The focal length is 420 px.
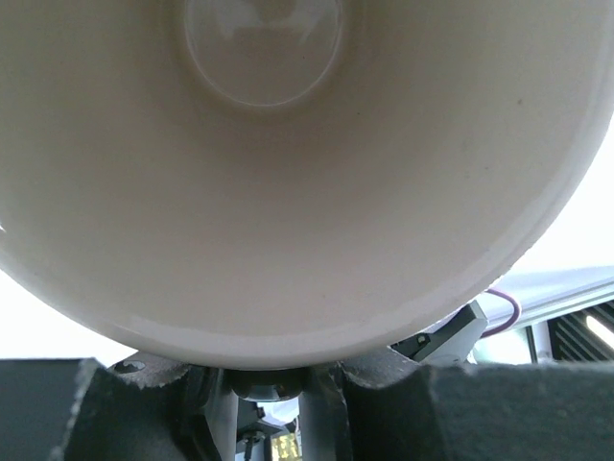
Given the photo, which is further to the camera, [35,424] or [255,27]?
[255,27]

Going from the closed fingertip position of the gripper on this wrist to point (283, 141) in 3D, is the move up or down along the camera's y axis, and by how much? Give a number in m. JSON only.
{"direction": "up", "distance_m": 0.050}

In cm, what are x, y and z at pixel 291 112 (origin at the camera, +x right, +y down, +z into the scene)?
(-0.6, -4.4, 15.6)

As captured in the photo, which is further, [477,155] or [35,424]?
[477,155]

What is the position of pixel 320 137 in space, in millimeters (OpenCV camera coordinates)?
(4, -30, 137)

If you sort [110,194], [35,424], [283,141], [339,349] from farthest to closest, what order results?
[283,141] > [110,194] > [339,349] > [35,424]

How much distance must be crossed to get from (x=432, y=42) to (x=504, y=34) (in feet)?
0.081

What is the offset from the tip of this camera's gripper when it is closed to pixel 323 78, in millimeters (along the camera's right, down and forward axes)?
(18, -76, 7)

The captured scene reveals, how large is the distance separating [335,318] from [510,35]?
0.067 m

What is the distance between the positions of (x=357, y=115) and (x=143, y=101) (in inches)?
2.62

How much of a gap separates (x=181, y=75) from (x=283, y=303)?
0.336 feet

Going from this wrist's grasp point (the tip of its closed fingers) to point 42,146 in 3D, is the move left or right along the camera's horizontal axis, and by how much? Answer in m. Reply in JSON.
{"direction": "left", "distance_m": 0.046}

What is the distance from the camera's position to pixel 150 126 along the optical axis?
0.404 feet

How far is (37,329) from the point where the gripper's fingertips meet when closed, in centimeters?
36.2

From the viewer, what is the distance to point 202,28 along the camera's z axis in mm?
149

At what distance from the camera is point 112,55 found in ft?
0.389

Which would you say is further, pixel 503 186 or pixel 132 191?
pixel 132 191

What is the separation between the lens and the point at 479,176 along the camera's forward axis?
0.085 meters

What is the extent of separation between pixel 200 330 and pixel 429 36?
9.4cm

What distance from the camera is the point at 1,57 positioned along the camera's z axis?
8.2cm

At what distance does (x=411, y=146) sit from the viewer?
4.18 inches

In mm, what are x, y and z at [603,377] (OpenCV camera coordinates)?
(24, 12, 35)

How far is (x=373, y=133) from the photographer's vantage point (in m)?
0.120

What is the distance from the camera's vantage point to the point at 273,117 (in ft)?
0.511

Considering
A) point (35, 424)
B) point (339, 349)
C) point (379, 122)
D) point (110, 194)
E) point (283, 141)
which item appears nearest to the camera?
point (35, 424)

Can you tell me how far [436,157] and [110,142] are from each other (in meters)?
0.082

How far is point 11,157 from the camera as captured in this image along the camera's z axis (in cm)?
7.7
